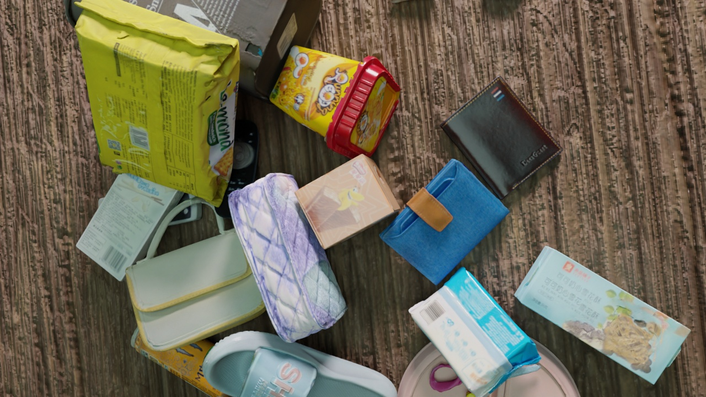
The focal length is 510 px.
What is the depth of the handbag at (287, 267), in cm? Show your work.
Edge pixels: (255, 181), (317, 332)
Physical size ≈ 19.8 cm
Size in pixels = √((317 - 255)² + (332 - 181)²) = 163 px
Distance from the camera = focal length · physical size / size in pixels = 510 · 19.8 / 163 = 62.0 cm
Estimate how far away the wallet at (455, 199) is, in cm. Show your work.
Edge pixels: (482, 183), (405, 260)
Physical size ≈ 13.3 cm
Size in pixels = √((482 - 405)² + (260 - 183)²) = 109 px
Distance from the camera = focal length · physical size / size in pixels = 510 · 13.3 / 109 = 62.2 cm
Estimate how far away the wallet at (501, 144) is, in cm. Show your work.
Edge pixels: (469, 99), (532, 174)
Physical size ≈ 12.1 cm
Size in pixels = √((532 - 469)² + (174 - 99)²) = 98 px
Distance from the camera = focal length · physical size / size in pixels = 510 · 12.1 / 98 = 63.0 cm
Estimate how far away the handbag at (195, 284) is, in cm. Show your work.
Edge pixels: (178, 203), (229, 329)
Physical size ≈ 17.3 cm
Size in pixels = √((229 - 178)² + (329 - 203)²) = 136 px
Distance from the camera = focal length · physical size / size in pixels = 510 · 17.3 / 136 = 64.9 cm
